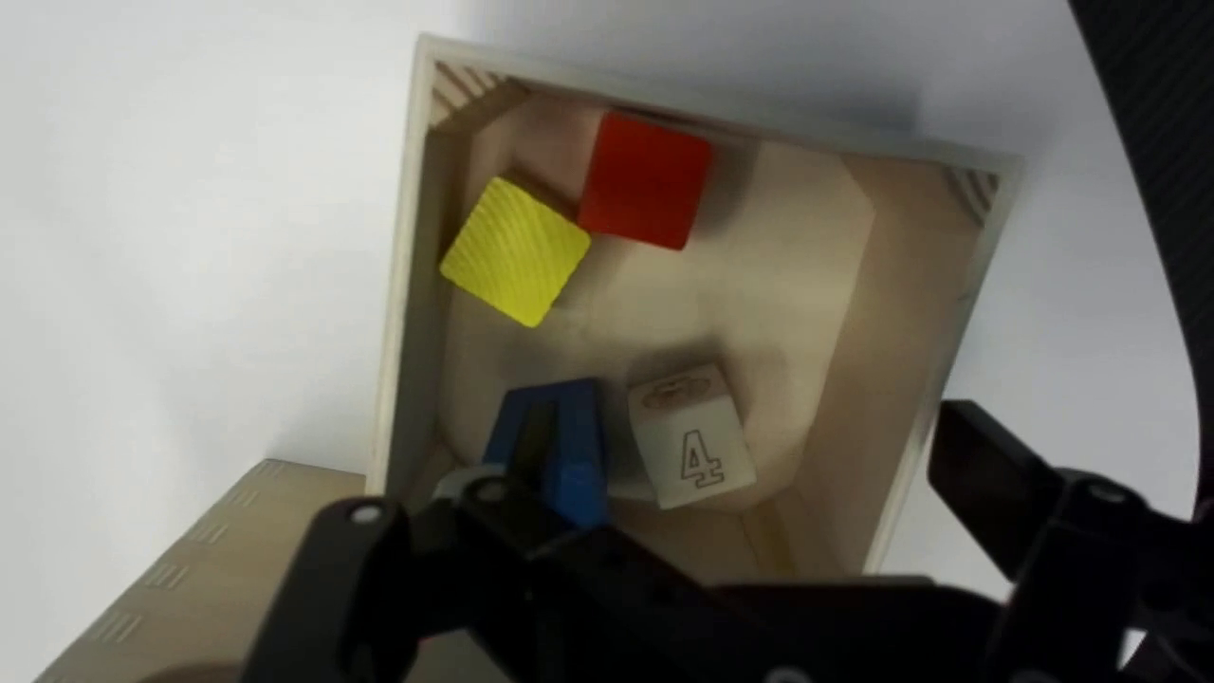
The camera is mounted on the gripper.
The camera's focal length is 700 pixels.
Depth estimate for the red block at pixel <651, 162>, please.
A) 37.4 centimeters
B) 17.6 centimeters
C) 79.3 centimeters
B
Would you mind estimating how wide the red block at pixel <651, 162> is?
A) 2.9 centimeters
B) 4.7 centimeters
A
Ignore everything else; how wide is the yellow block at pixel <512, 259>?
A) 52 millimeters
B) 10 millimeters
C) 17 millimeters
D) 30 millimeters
D
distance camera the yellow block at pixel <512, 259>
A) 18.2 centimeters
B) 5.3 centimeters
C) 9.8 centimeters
A
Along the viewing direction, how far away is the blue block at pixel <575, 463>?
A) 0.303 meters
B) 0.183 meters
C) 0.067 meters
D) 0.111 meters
B
